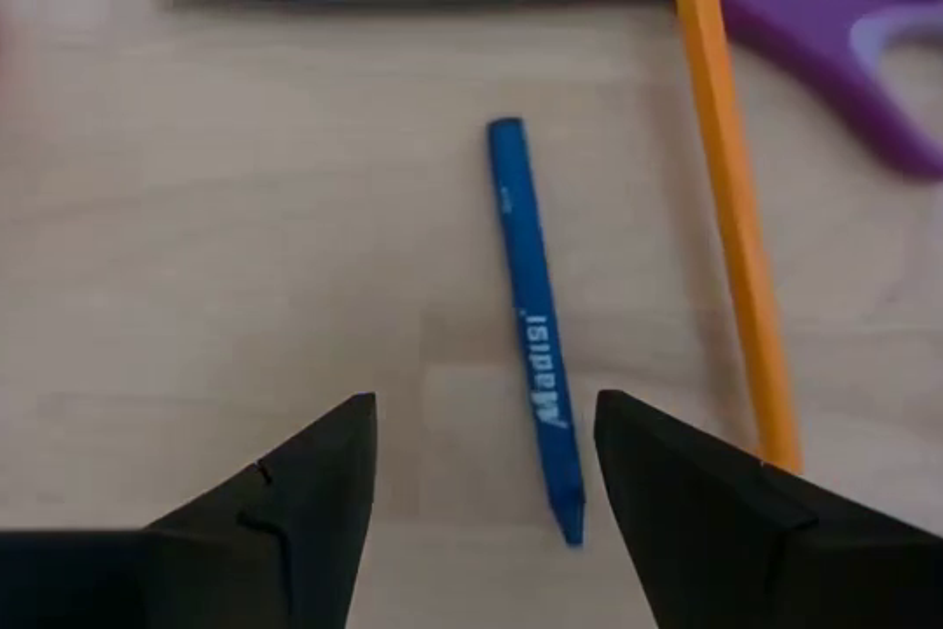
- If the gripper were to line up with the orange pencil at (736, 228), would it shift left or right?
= right
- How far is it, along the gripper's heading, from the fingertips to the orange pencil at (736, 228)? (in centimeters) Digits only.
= 1.4
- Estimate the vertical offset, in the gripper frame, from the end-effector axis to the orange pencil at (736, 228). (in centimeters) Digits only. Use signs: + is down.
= -3.3
